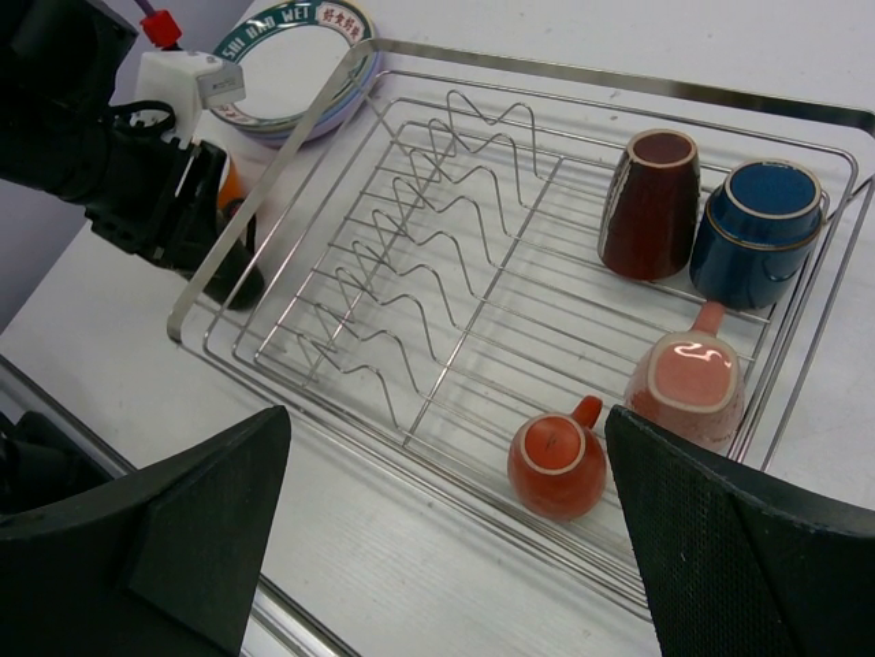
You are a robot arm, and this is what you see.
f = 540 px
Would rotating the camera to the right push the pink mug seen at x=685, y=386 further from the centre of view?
no
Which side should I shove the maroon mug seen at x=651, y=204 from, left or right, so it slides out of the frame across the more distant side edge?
right
